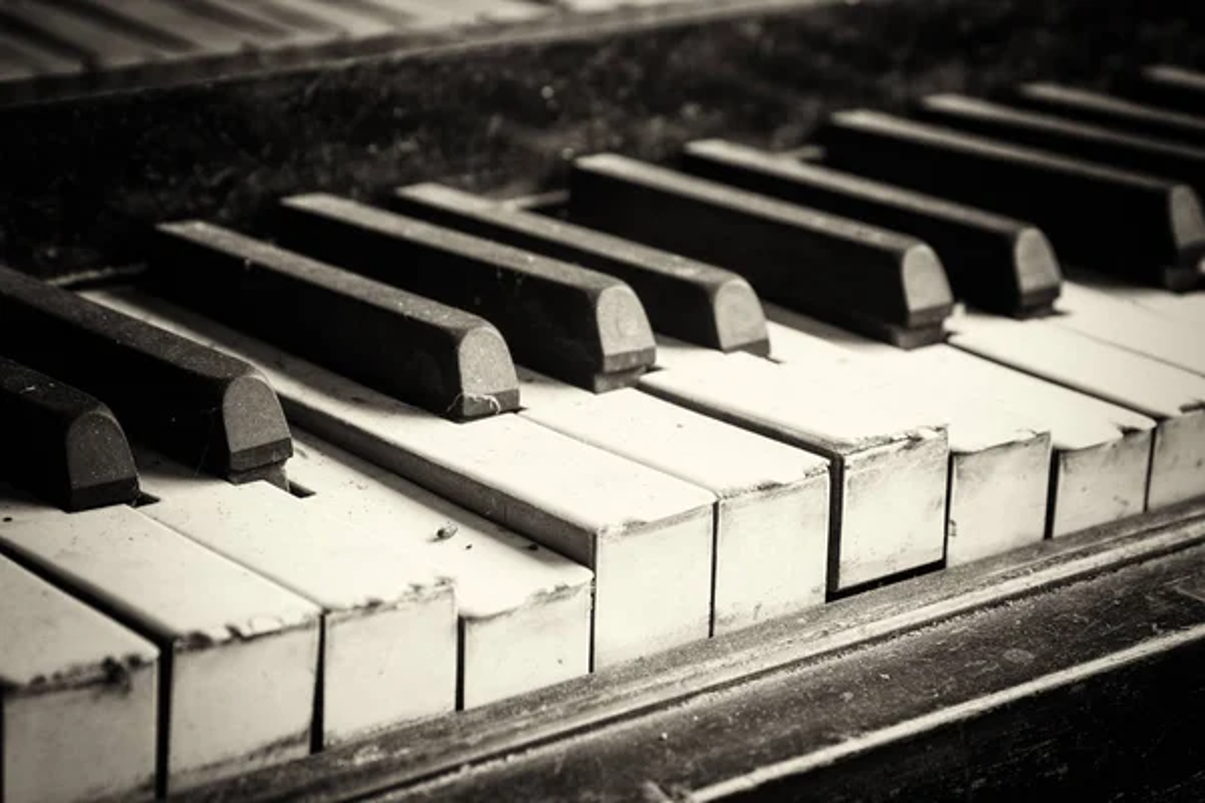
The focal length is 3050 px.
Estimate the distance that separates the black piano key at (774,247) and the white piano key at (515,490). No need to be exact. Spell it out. Six inches.
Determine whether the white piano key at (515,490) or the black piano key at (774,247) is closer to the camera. The white piano key.
